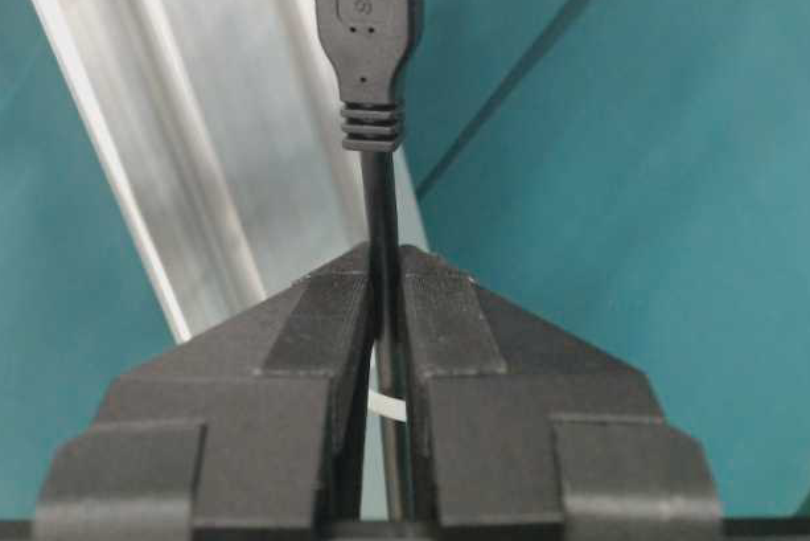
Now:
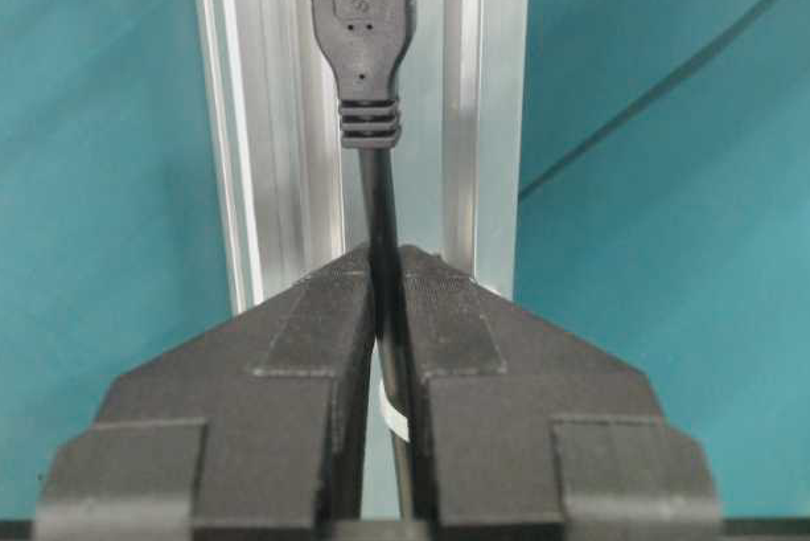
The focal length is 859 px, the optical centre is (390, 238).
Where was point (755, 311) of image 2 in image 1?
[712, 235]
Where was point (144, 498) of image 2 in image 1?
on the gripper
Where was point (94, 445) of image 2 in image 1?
on the gripper
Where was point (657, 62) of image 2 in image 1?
[532, 17]
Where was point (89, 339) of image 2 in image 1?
[46, 405]
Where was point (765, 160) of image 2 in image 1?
[674, 86]
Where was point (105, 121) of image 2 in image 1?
[4, 194]
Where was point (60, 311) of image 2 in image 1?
[11, 384]
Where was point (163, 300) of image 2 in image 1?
[108, 353]
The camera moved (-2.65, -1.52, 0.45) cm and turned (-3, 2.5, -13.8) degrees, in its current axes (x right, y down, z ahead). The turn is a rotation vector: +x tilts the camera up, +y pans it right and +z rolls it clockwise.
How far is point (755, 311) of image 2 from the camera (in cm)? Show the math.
In image 1: (712, 235)
Lens distortion: small
Corrected for the turn = (712, 235) rotated by (3, -2.5, 13.8) degrees = (667, 262)
Shift in x = 667 - 755 = -88 px
Pixels from centre = 667 - 390 = 277 px
Depth = (focal length * move right - pixels from centre * move ahead) / shift = (859 * (-2.65) - 277 * 0.45) / (-88) = (-2276.35 - 124.65) / (-88) = -2401 / (-88) = 27.3 cm
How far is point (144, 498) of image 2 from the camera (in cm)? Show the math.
In image 1: it moves with the camera, so can't triangulate
Depth: about 6.8 cm
